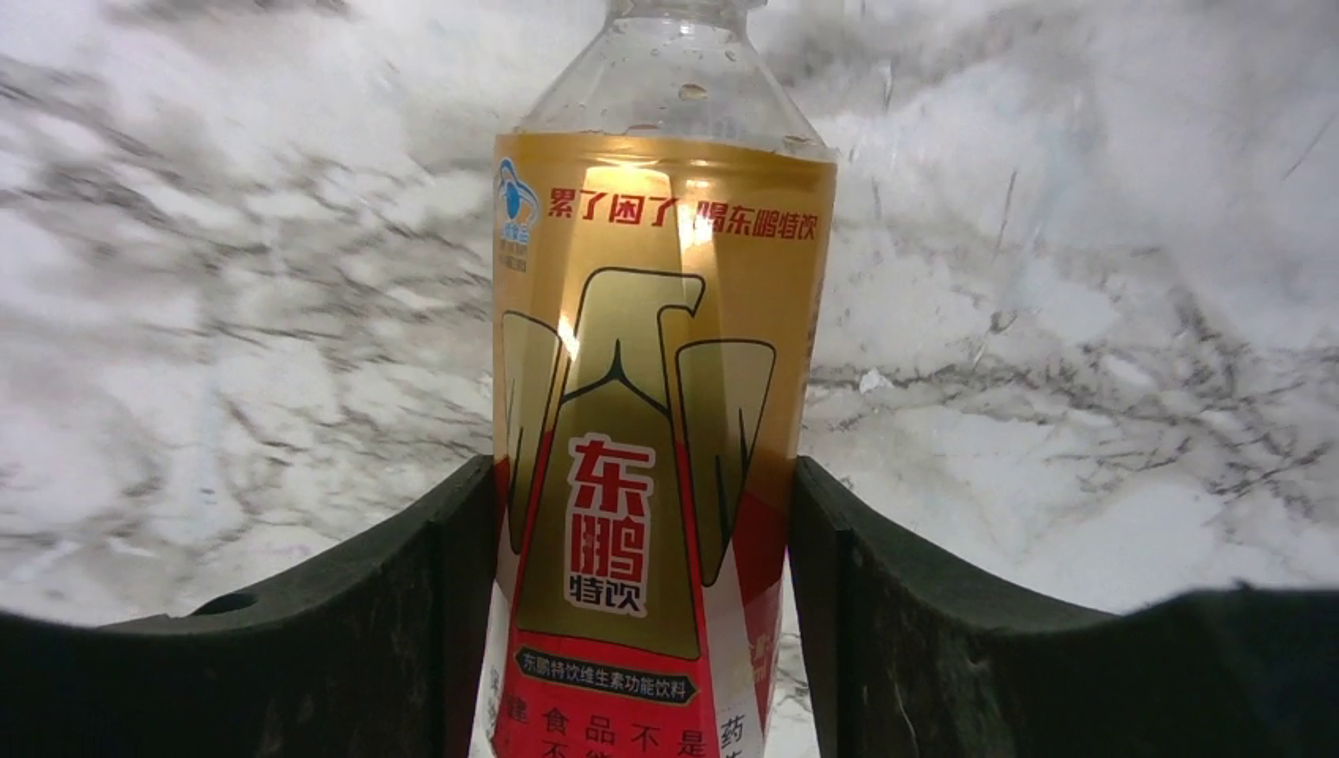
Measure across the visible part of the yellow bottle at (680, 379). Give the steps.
Actual size ≈ 5.7 cm
Endpoints: (494, 376), (804, 382)
Size in the image = √((804 − 494)² + (382 − 376)²) = 310 px
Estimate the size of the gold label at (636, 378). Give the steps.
Actual size ≈ 8.4 cm
Endpoints: (601, 641), (669, 140)
Size in the image = √((669 − 601)² + (641 − 140)²) = 506 px
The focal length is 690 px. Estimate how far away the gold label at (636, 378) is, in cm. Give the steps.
Distance = focal length × actual size / size in the image = 690 × 8.4 / 506 = 11.5 cm
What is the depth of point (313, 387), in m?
0.228
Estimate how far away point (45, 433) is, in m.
0.238
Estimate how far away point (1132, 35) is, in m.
0.186
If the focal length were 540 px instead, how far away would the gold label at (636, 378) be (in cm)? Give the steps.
Distance = focal length × actual size / size in the image = 540 × 8.4 / 506 = 9.0 cm
